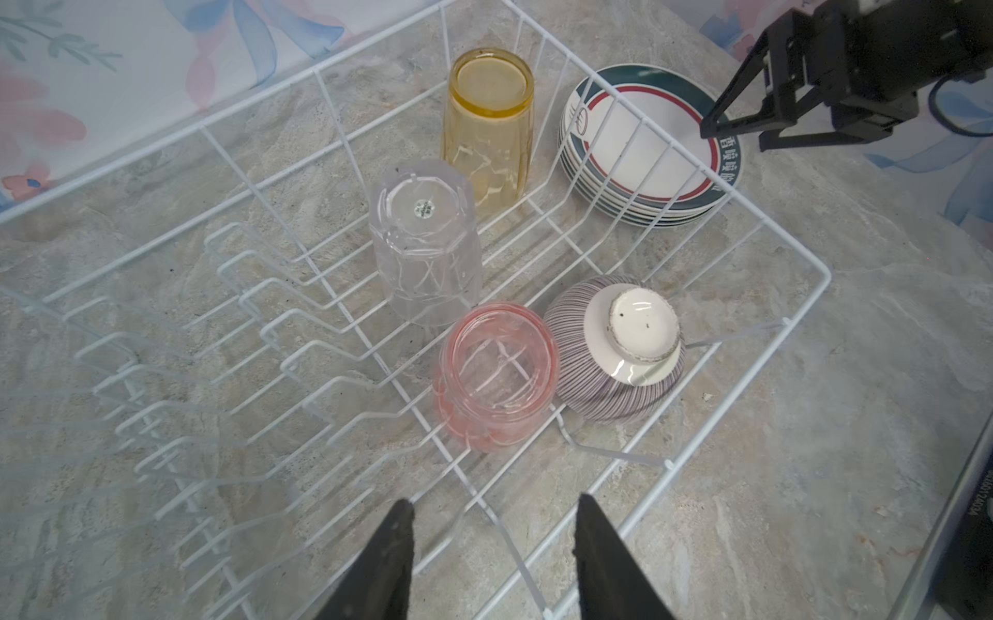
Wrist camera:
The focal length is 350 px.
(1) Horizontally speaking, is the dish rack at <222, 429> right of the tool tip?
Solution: no
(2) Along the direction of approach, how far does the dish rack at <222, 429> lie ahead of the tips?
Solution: 14 centimetres more.
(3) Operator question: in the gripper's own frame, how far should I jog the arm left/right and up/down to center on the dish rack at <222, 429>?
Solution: Move the gripper 20 centimetres left and 10 centimetres down.
